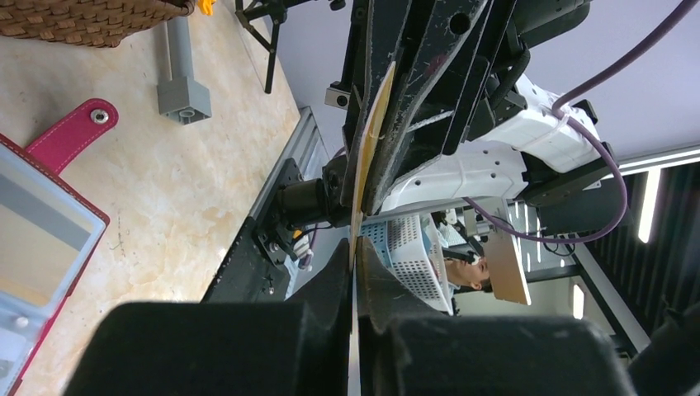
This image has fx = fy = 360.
Q: Depth check: which is nearer the camera, the spot at pixel [667, 273] or the spot at pixel [294, 216]?
[A] the spot at pixel [667, 273]
[B] the spot at pixel [294, 216]
A: [B]
Q: Depth of the spot at pixel [52, 224] from the viewer?
[A] 20 centimetres
[B] 13 centimetres
[C] 9 centimetres
A: [A]
Q: What's the additional depth of the spot at pixel [584, 30] compared with the spot at pixel [93, 96]?
[A] 70 centimetres
[B] 142 centimetres
[C] 35 centimetres
A: [C]
Q: Not the pixel distance, the real one: how far is the spot at pixel [52, 224] from the spot at pixel [584, 30]?
[A] 35 centimetres
[B] 75 centimetres
A: [B]
